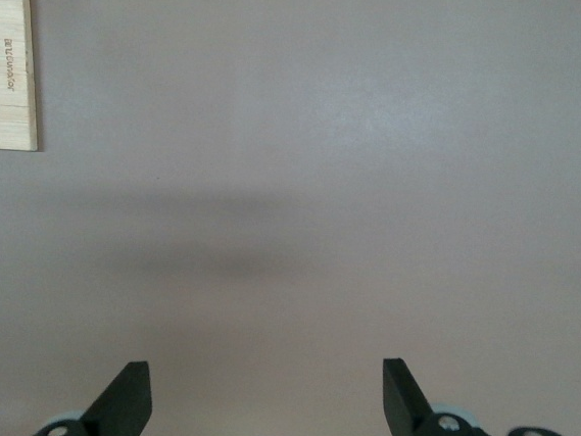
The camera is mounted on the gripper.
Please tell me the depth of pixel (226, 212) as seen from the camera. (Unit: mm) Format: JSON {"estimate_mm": 605}
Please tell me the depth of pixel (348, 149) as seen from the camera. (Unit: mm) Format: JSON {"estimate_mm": 581}
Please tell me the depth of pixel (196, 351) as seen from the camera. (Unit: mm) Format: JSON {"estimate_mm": 647}
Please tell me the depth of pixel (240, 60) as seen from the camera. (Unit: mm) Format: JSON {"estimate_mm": 566}
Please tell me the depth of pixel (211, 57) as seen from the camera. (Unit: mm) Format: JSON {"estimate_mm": 567}
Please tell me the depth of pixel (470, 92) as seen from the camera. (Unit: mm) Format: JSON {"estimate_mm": 559}
